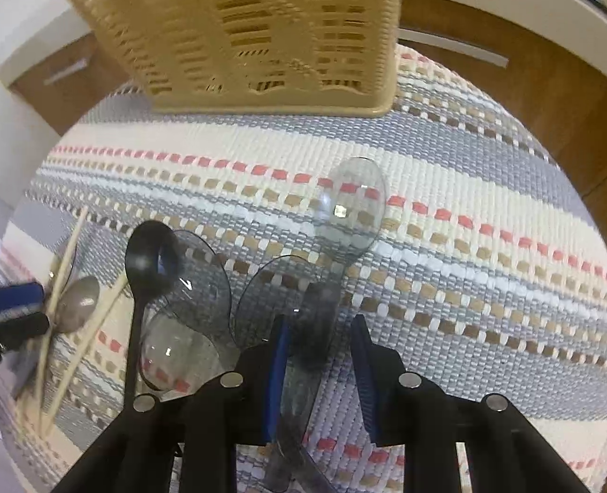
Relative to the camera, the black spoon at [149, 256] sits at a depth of 5.4 inches.
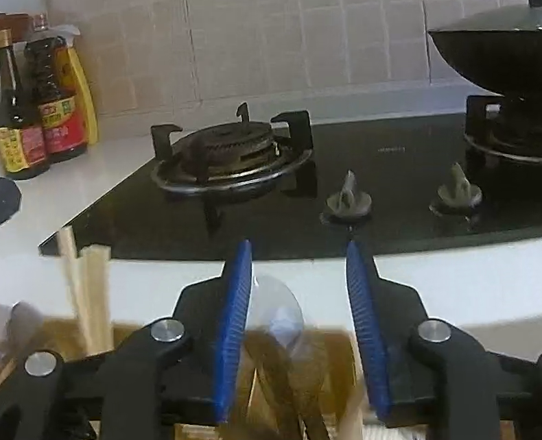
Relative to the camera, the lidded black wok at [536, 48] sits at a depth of 12.9 inches.
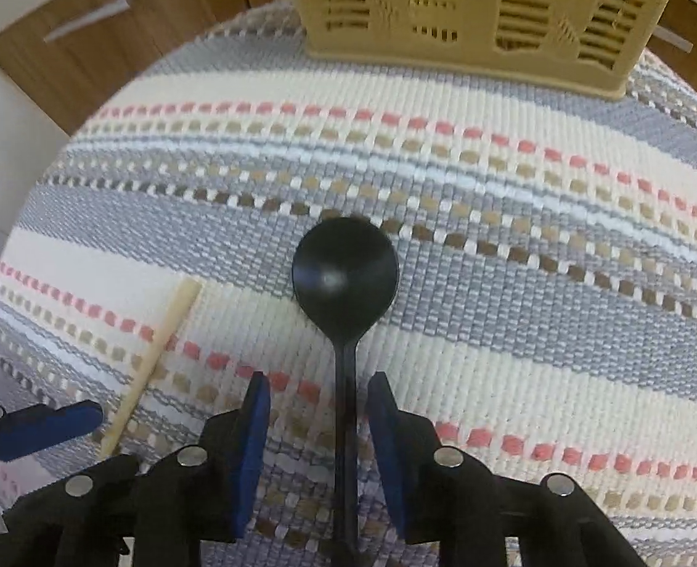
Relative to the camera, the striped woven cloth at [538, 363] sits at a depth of 4.7 inches.
